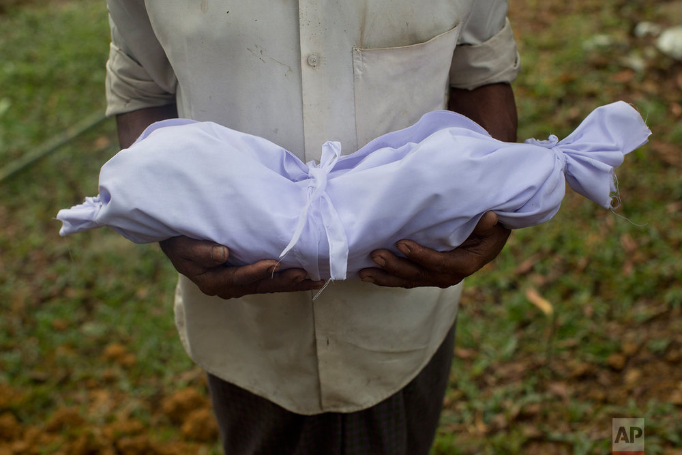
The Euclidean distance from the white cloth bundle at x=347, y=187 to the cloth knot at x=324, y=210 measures three centimetres.
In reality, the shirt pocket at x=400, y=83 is ten centimetres wide.
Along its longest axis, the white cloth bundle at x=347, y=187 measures sixty centimetres.
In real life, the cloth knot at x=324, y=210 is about fourteen centimetres long.
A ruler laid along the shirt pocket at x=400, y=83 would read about sixteen centimetres.
